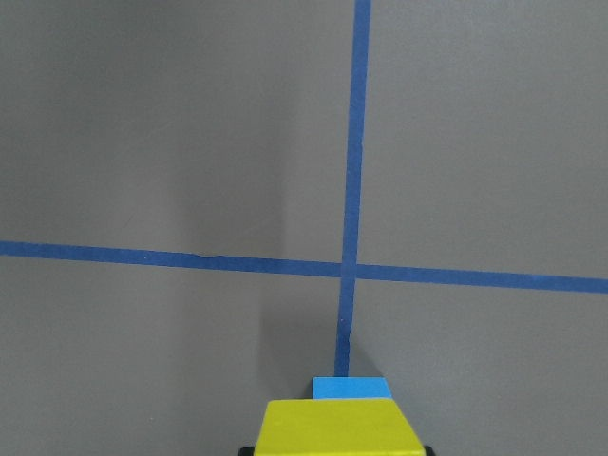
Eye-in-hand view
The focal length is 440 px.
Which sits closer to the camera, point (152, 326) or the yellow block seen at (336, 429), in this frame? the yellow block seen at (336, 429)
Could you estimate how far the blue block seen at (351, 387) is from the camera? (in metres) 0.290 m
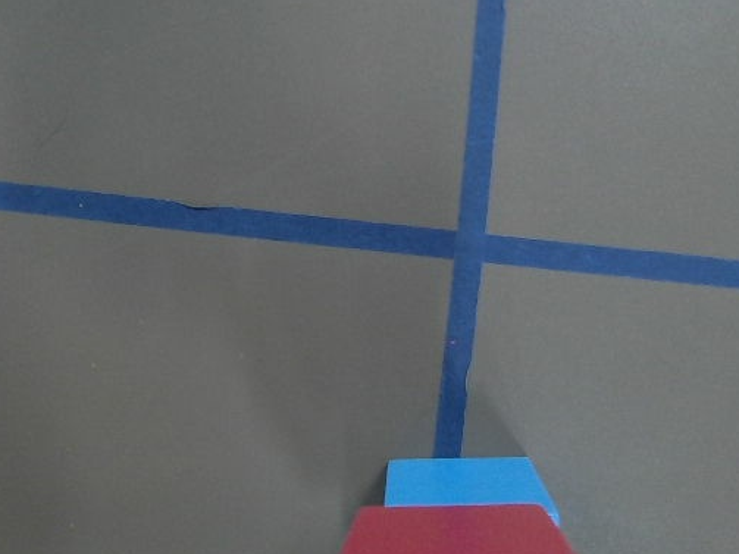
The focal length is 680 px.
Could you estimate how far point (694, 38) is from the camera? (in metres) 0.227 m
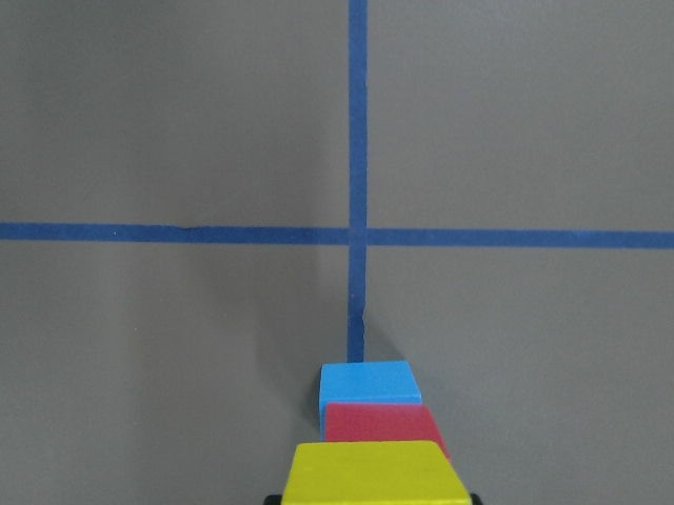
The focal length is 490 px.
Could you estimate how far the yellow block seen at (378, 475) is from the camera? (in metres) 0.150 m
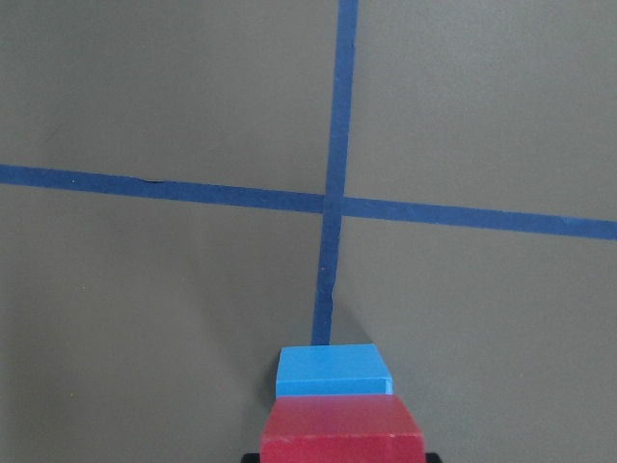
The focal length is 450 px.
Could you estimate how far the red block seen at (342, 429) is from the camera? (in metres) 0.147 m
